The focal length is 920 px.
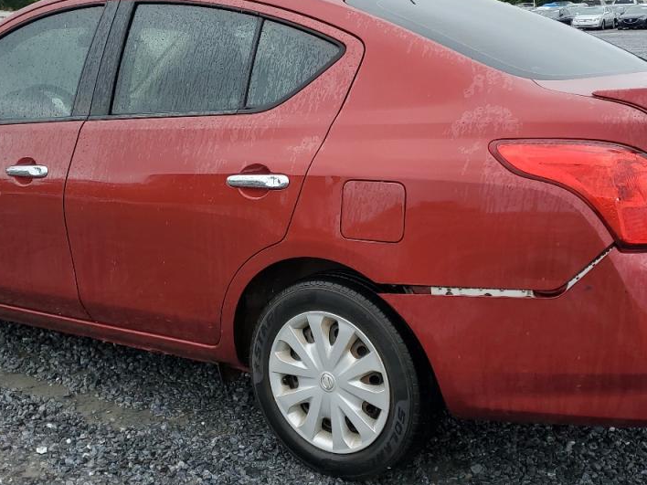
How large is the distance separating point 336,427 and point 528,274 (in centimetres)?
90

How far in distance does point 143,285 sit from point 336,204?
0.97 m

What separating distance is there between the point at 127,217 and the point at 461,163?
4.46 ft

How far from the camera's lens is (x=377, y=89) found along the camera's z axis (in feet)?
9.77

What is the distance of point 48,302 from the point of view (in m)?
3.86

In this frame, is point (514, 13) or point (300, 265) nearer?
point (300, 265)

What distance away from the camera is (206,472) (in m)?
3.29

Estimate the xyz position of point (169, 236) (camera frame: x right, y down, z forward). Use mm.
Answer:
(-564, -24, 3353)

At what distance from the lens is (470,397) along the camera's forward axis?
287cm

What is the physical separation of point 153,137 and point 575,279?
1.64 m

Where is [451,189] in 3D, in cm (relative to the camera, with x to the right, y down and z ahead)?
(38, -16, 273)

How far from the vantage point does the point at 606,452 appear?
3.38m

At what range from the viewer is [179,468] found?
10.9 feet

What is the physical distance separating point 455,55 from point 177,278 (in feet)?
4.21

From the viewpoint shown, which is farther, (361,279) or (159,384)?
(159,384)

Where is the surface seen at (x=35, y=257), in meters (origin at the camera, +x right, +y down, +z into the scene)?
(-1.21, 0.06, 3.82)

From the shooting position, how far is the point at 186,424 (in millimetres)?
3676

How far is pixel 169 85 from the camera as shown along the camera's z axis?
3482 millimetres

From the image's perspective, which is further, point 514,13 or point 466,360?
point 514,13

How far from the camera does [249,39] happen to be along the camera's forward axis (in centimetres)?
332

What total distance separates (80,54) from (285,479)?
190cm
